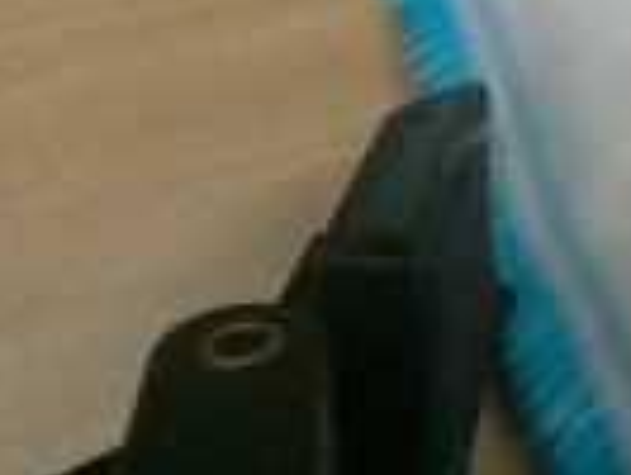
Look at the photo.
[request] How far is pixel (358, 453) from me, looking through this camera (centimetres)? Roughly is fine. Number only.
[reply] 8
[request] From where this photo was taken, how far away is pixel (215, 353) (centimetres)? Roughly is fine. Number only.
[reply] 7
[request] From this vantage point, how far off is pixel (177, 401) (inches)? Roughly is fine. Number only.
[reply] 3
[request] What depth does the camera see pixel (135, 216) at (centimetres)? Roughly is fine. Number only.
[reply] 12
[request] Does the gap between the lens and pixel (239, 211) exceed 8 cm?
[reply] Yes.
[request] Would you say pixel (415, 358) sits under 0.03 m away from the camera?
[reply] No.
